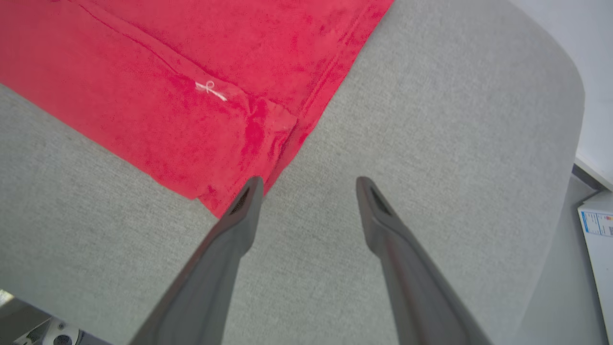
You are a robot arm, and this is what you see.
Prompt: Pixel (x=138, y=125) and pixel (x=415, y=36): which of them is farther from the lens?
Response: pixel (x=415, y=36)

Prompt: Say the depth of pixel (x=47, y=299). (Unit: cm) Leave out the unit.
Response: 17.7

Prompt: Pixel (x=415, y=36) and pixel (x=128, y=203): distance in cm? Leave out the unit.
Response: 28.8

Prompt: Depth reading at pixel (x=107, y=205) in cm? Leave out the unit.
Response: 17.4

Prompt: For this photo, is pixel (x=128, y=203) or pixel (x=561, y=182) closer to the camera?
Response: pixel (x=128, y=203)

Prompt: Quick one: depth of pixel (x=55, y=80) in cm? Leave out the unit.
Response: 16.5

